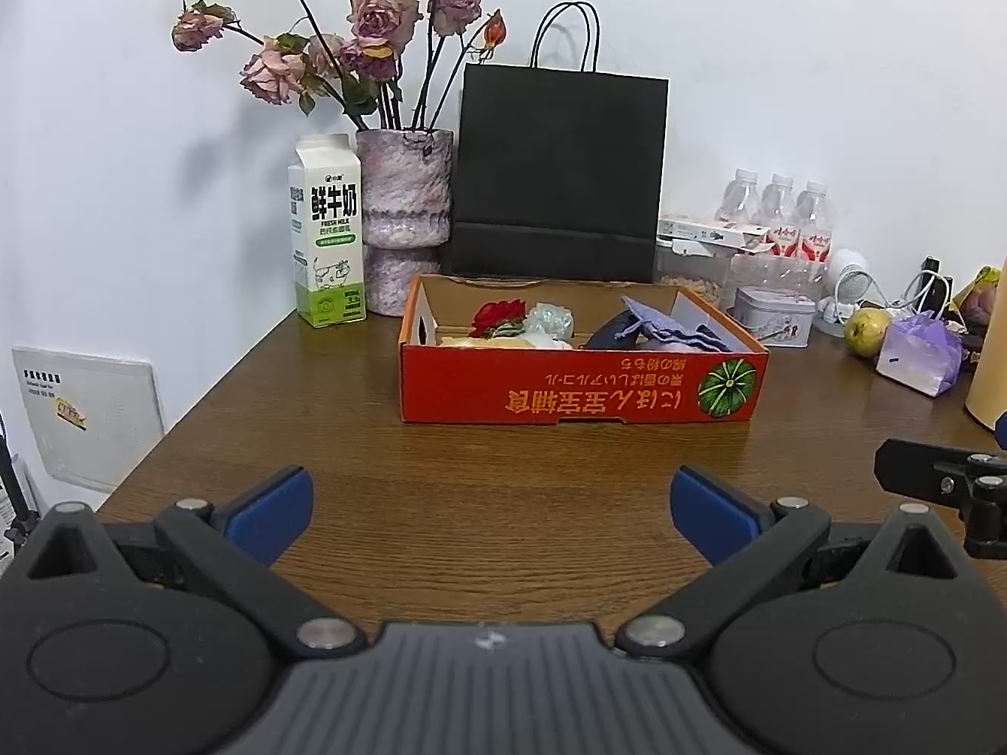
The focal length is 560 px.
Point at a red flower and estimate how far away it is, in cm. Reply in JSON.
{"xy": [509, 310], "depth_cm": 51.2}
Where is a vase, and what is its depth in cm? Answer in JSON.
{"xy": [405, 164], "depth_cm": 63.8}
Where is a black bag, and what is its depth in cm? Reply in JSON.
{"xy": [560, 155], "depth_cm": 64.3}
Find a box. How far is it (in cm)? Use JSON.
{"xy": [447, 385], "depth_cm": 44.6}
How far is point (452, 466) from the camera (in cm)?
40.4
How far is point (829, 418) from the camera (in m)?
0.491
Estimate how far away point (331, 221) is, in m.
0.631
